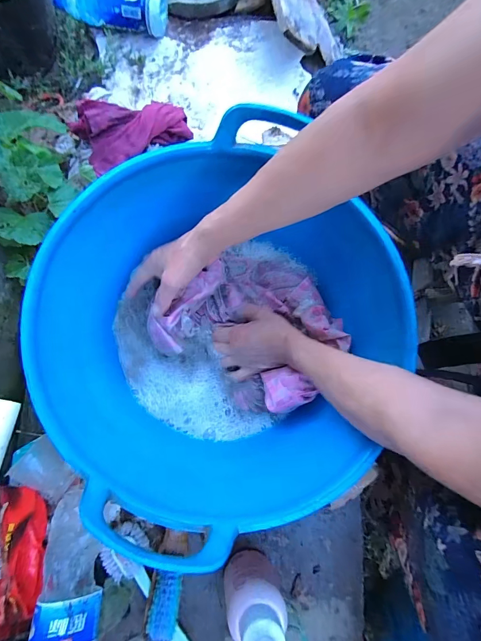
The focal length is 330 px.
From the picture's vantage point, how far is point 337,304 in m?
0.446

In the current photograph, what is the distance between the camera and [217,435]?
1.472ft

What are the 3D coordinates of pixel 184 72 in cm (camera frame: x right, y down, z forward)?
(-10.7, -47.2, 60.8)

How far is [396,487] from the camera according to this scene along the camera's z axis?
367 millimetres

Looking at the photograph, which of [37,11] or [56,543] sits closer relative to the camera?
[56,543]

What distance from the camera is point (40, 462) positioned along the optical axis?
417 millimetres

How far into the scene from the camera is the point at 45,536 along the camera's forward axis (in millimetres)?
432

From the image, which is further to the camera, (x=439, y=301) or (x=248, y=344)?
(x=439, y=301)

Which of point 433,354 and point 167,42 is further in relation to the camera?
point 167,42

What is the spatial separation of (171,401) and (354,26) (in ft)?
2.773

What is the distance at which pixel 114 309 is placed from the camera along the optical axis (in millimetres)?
449

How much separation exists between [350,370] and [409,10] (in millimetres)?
898

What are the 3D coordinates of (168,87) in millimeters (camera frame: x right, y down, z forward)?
(-135, -436, 595)

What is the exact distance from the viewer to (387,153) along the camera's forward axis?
0.822 feet

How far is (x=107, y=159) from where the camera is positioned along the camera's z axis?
1.607ft

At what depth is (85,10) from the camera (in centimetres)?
56.7

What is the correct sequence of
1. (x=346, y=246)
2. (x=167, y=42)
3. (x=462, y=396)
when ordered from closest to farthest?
(x=462, y=396) < (x=346, y=246) < (x=167, y=42)

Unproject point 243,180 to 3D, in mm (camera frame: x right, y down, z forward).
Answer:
(3, -177, 411)

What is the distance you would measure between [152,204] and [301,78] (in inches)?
17.33

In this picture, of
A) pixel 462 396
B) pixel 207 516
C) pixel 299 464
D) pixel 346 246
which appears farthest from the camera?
pixel 346 246

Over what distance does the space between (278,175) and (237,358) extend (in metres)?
0.245

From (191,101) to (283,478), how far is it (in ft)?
2.088

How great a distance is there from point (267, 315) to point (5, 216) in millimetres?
370
